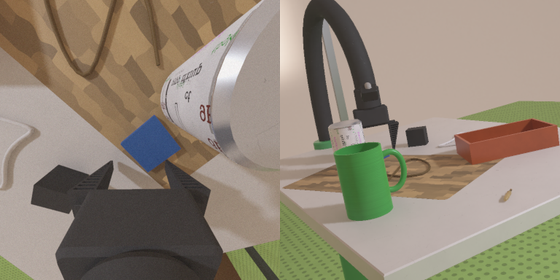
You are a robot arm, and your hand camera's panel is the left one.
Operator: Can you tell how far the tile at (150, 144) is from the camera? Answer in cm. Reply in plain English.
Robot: 15.3 centimeters or so.
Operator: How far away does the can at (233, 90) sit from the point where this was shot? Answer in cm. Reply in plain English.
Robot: About 3.8 centimeters.
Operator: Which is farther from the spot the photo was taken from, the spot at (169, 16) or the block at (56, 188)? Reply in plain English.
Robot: The farther one is the block at (56, 188).
